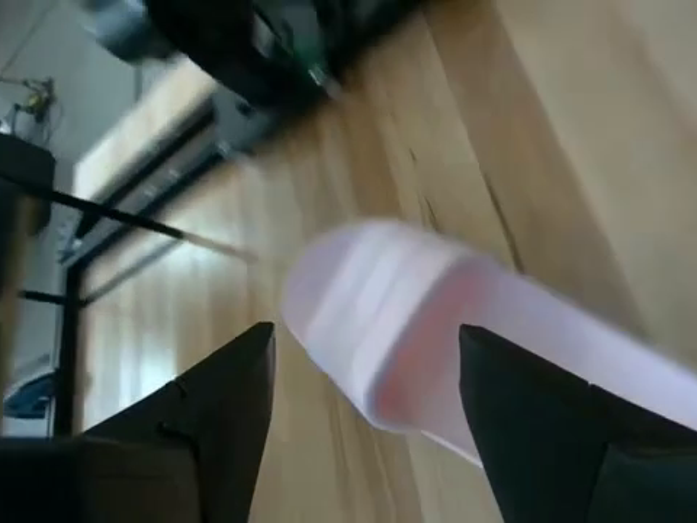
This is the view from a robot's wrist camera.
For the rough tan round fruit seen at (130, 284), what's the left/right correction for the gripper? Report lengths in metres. Not found.
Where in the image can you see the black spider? Not in this picture.
